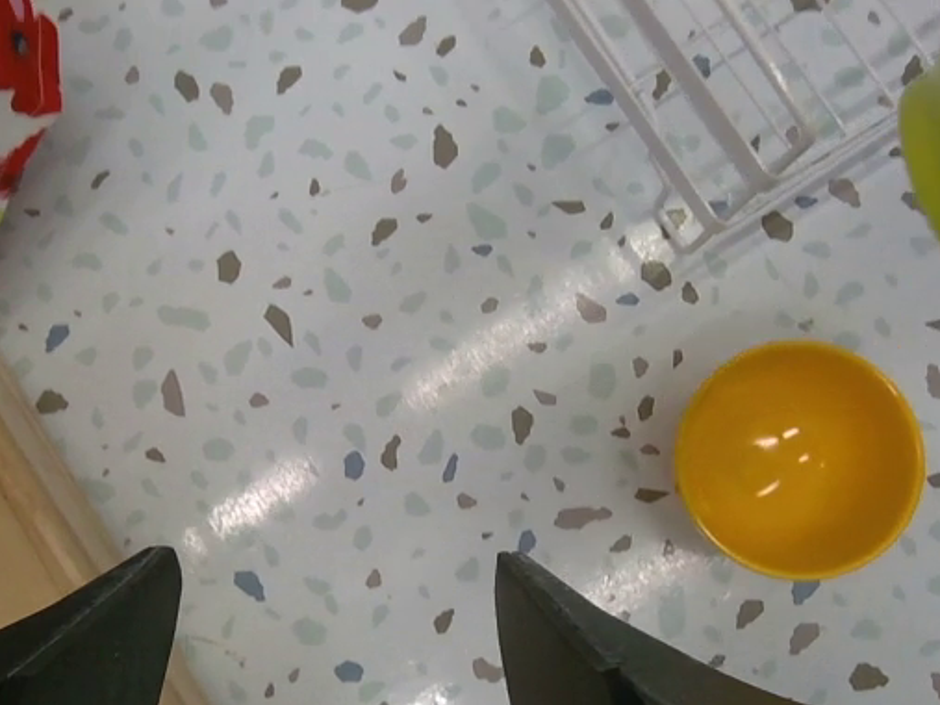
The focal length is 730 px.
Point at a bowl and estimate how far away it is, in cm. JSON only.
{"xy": [798, 438], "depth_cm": 36.9}
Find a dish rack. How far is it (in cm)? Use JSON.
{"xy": [753, 93], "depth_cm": 39.9}
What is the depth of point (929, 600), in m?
0.380
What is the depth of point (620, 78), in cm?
39.2
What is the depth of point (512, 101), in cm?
40.9
